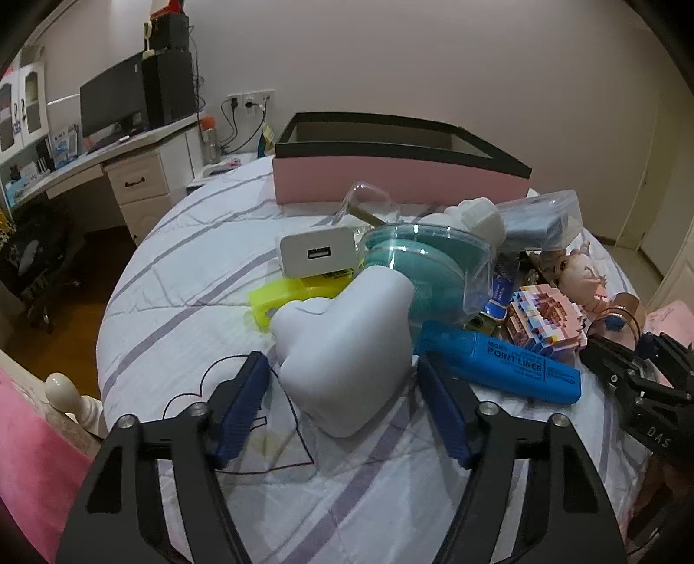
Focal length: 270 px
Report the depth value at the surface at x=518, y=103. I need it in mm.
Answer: 1023 mm
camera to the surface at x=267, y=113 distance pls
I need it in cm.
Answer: 110 cm
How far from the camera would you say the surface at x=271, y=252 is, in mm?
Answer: 183 mm
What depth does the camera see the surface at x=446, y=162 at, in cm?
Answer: 22 cm
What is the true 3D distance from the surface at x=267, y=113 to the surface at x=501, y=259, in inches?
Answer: 53 in
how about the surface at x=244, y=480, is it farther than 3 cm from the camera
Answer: Yep
